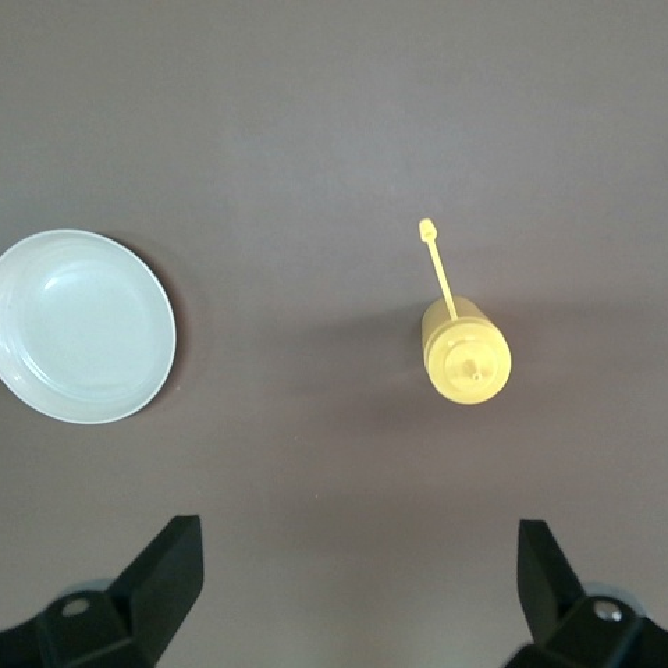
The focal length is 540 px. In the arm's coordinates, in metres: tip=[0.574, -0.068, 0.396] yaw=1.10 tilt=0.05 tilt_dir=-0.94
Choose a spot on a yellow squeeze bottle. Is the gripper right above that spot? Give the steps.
Yellow squeeze bottle: pixel (466, 348)
Where the gripper would land: (394, 333)
Offset right in the picture ~ 0.055 m
Offset up in the picture ~ 0.015 m, ignoring height (the point only appears below the landing spot because of the viewpoint)
Picture right, in the arm's axes = (cos(yaw), sin(yaw)) = (cos(1.10), sin(1.10)) = (0.454, 0.891)
Picture up, in the arm's axes = (-sin(yaw), cos(yaw)) = (-0.891, 0.454)
Move = offset right * picture right + offset up * picture up = 0.055 * (0.454, 0.891) + 0.015 * (-0.891, 0.454) = (0.012, 0.056) m
New position = tip + move = (0.574, -0.068) + (0.012, 0.056) = (0.586, -0.012) m
Length of the move = sqrt(0.012**2 + 0.056**2) = 0.057 m
Lined up (within 0.02 m)? 0.057 >= 0.02, so no
